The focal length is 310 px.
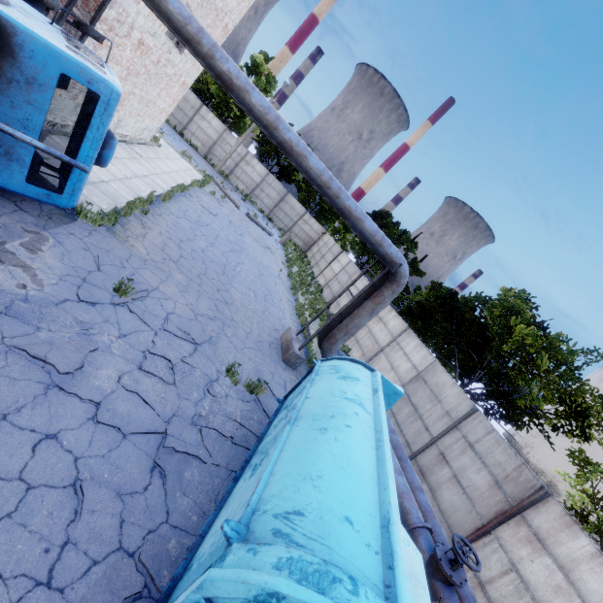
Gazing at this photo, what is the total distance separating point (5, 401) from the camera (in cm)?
387

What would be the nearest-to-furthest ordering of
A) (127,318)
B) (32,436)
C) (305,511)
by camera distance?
(305,511)
(32,436)
(127,318)

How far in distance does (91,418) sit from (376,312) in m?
8.40

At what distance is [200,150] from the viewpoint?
105ft

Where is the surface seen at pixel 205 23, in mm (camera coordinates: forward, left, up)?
(13888, 4285, 12364)

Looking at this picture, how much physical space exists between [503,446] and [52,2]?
1614 centimetres

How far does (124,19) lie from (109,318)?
952cm

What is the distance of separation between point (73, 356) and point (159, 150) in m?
18.8

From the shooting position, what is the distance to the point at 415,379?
526 inches

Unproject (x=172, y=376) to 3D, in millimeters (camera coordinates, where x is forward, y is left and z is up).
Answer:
(6355, 2648, -1533)

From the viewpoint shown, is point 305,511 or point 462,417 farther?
point 462,417

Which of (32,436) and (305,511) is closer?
(305,511)

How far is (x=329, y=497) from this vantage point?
3064 mm

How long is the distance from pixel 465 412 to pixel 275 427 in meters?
8.16

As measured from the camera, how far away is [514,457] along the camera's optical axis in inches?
351

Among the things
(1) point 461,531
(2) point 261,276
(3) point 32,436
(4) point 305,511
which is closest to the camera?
(4) point 305,511

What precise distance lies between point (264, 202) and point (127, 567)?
3435cm

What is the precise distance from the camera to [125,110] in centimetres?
1353

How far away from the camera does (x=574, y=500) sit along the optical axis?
11.5m

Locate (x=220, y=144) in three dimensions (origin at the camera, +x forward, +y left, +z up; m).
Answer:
(31.87, 8.26, 16.10)

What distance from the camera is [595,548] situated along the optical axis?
271 inches

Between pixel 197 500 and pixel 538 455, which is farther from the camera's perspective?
pixel 538 455

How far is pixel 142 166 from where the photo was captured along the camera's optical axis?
48.3 feet
